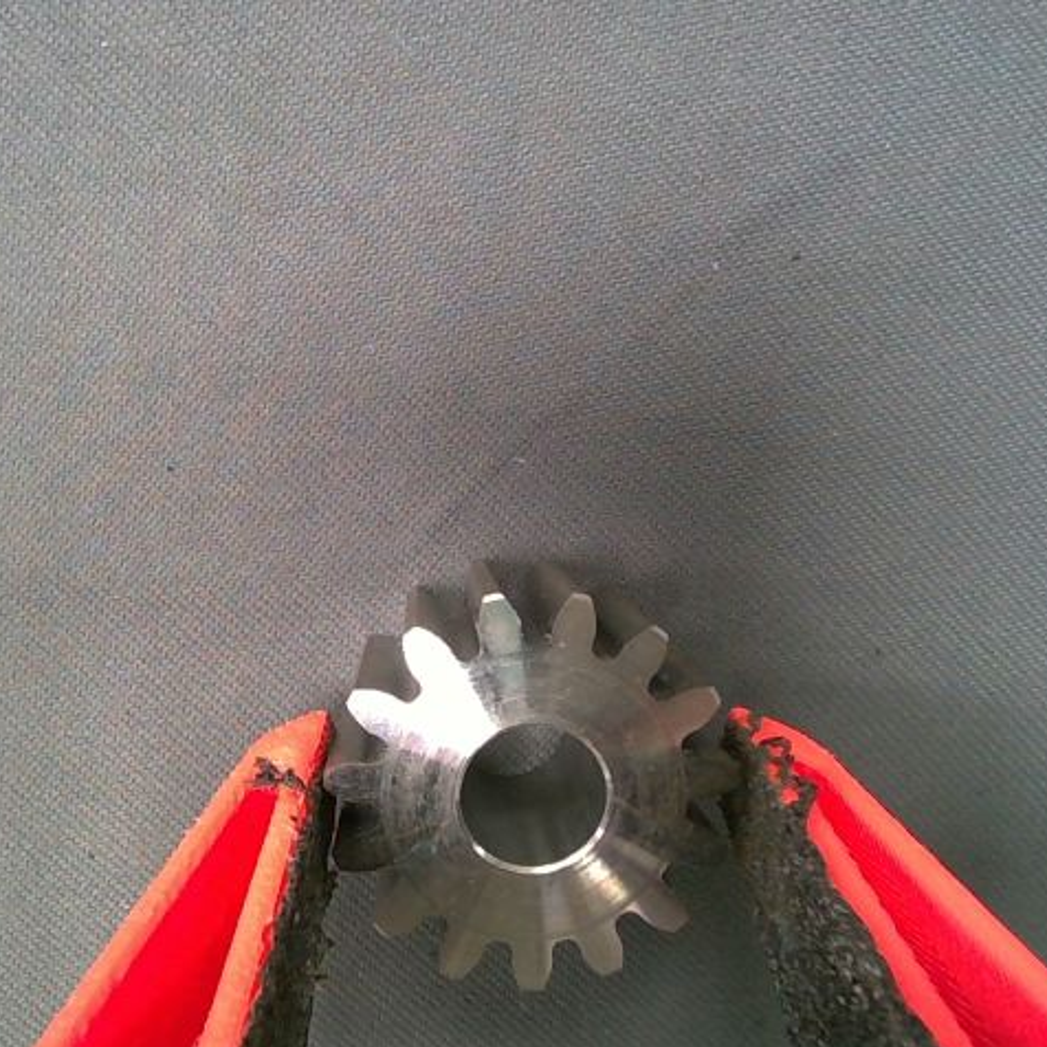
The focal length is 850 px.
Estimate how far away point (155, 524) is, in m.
0.103
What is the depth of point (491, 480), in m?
0.104
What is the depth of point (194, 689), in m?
0.105
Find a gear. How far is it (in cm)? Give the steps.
Location: (513, 792)
Opposite edges: (467, 970), (575, 589)
Size in pixels = √((575 − 467)² + (970 − 589)²) = 396 px
Physical size ≈ 4.0 cm
Distance = focal length × physical size ÷ size in pixels = 850 × 4.0 ÷ 396 = 8.6 cm
